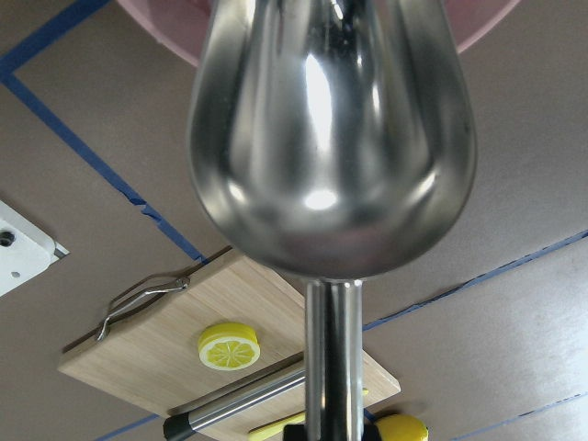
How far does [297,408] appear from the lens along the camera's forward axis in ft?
1.78

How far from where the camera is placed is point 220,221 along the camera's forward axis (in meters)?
0.12

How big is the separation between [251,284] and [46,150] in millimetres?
193

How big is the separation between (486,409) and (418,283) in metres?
0.37

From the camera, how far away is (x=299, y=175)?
0.10m

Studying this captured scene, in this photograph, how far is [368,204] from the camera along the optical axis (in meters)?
0.10

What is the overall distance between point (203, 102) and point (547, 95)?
30.1 cm

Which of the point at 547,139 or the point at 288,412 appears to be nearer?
the point at 547,139

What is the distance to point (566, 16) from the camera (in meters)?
0.28

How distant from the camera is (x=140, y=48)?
0.26 m

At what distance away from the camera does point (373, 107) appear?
0.10 meters

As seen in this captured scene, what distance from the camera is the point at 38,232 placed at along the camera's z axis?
0.33 metres

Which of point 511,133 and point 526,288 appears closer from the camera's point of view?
point 511,133

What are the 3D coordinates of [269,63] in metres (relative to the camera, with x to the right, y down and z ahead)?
(-0.006, -0.035, 0.097)

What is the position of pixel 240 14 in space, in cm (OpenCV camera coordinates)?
(-1.3, -4.8, 9.9)

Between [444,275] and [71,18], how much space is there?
38.5cm

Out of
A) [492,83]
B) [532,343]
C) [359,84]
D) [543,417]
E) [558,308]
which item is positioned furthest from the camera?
[543,417]

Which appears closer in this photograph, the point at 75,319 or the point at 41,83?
the point at 41,83

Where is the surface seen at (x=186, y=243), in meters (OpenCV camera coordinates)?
(-0.093, 0.021, 0.365)

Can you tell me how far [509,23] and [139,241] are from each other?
0.32 meters

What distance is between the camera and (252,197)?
109 millimetres

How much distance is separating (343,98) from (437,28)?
30 millimetres

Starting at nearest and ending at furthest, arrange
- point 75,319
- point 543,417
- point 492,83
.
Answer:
point 492,83 → point 75,319 → point 543,417
